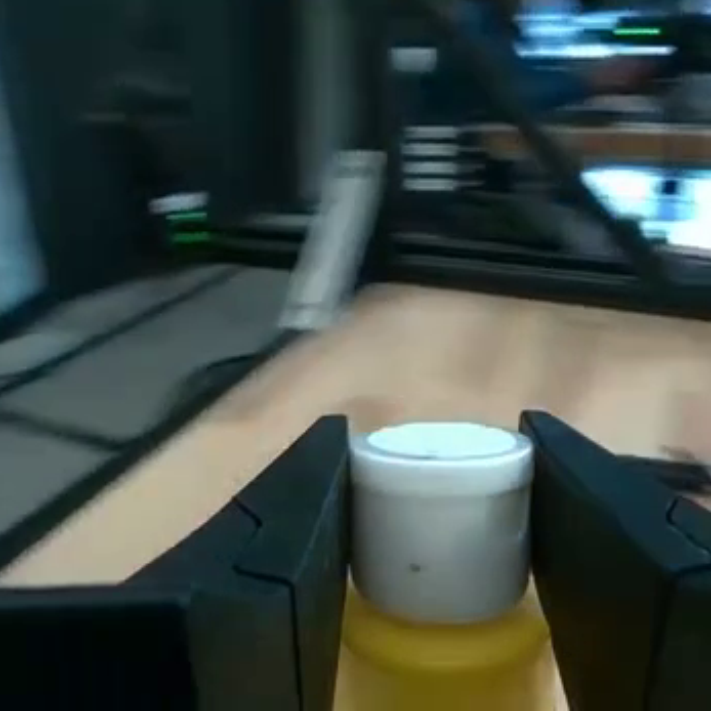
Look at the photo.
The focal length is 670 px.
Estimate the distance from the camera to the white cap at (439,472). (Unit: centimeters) 8 cm
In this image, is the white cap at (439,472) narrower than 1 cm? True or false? false
